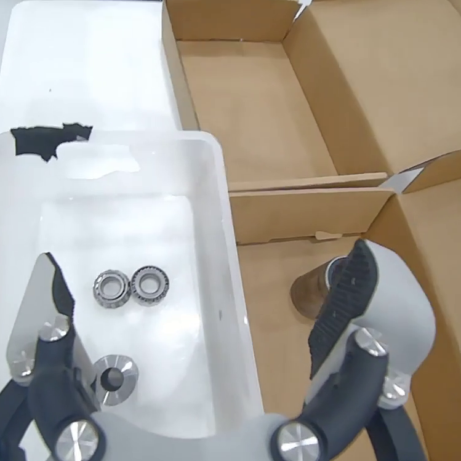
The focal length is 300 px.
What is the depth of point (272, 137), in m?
0.403
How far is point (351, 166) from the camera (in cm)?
37.9
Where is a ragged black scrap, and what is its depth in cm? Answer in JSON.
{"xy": [48, 139], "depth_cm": 25.9}
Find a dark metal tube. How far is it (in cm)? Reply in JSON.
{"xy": [305, 293], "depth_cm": 29.9}
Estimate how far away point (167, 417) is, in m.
0.271
